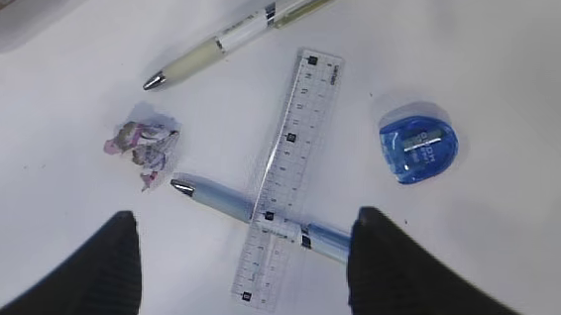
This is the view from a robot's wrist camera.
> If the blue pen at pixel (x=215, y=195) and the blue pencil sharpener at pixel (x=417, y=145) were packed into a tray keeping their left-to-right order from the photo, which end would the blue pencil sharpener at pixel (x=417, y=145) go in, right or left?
right
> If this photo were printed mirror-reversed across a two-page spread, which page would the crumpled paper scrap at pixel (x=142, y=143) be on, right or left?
right
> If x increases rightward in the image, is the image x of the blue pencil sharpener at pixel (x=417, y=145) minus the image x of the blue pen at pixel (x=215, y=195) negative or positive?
positive
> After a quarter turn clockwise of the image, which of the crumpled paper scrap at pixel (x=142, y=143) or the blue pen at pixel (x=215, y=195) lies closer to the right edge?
the crumpled paper scrap
